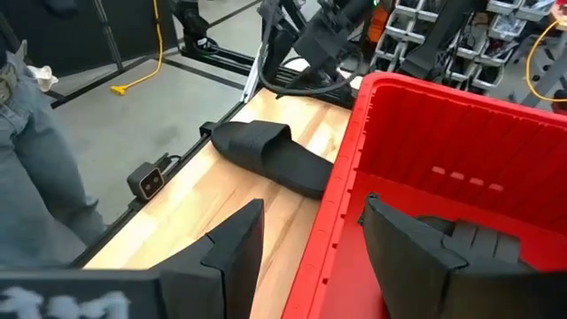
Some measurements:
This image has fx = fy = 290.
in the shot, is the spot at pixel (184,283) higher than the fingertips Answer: No
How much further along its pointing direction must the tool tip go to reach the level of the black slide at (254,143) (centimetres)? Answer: 39.4 cm
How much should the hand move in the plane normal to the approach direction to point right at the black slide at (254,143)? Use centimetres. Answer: Left by 6.4 cm, down by 9.4 cm
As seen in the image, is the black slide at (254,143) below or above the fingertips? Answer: Above
